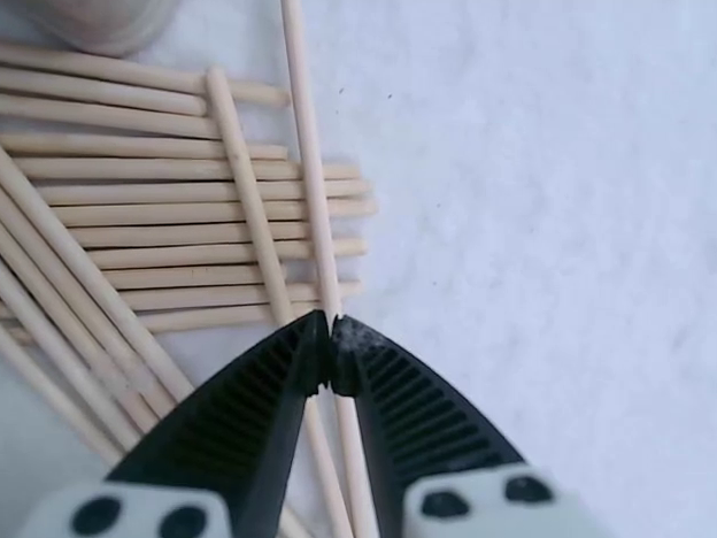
### Determine whether the point at <36, 305> is located at a distance greater than 95 millimetres from the camera. True or false?
True.

### What distance is there between the point at <429, 505> and the point at <418, 279>, in mm? A rough figure will do.
91 millimetres.

### How far is the point at <246, 208> to the point at <138, 321>, in mm? A rough figure will do.
43 millimetres.

### The point at <138, 321> is how far from the camera, in mm? A rough figure will do.
145 millimetres.

### The point at <595, 296> closer than the point at <429, 505>? True or false?
False.

### How far do you reckon the point at <36, 305> is from the point at <595, 296>, in mm? A rough figure will do.
164 millimetres.

### How far into the scene is the point at <418, 279>, counting from the camera, in mm? A rough figure will do.
160 millimetres.

### Find the distance between the point at <239, 105> and the camera. Give it in mm. A rough figure will do.
151 millimetres.

